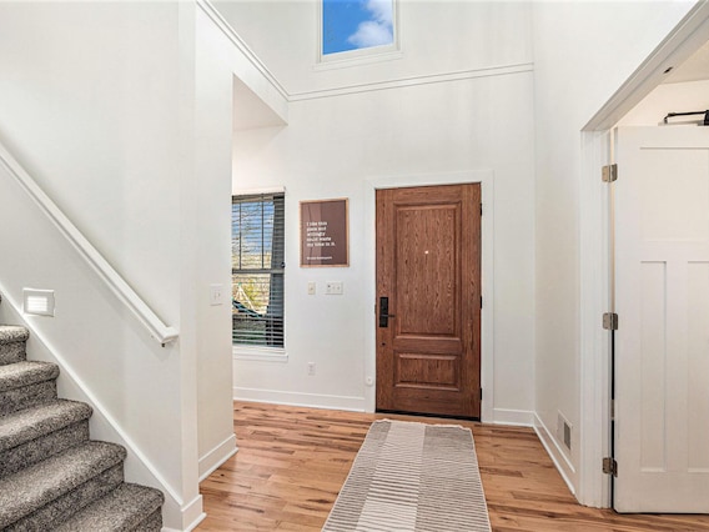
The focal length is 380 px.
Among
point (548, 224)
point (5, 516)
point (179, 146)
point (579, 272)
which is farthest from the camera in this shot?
point (548, 224)

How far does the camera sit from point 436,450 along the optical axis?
2.80m

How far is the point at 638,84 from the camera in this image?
172 centimetres

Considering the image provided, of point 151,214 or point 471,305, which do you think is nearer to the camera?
point 151,214

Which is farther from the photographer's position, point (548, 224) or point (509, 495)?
point (548, 224)

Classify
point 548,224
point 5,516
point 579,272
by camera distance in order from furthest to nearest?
point 548,224 → point 579,272 → point 5,516

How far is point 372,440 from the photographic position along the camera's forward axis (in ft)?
9.71

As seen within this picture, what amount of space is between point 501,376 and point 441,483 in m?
1.34

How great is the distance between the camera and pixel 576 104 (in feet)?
7.70

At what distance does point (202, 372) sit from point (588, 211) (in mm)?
2540

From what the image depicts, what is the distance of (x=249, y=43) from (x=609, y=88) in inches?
140

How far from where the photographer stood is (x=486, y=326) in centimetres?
341

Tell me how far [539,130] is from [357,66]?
179cm

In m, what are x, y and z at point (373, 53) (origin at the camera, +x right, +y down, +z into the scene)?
(0.18, -2.08, 3.75)

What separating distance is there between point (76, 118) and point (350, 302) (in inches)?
97.8

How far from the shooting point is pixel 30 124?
2127mm

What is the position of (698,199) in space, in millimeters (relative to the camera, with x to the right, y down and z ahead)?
(1821, -354, 2113)

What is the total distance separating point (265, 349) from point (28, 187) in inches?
95.8

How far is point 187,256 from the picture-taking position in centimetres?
193

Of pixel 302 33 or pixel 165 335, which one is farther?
pixel 302 33

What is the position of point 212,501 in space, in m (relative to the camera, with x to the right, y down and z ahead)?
(-0.81, 1.34, 2.14)

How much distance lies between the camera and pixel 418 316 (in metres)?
3.53

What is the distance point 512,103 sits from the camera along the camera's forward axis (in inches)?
134
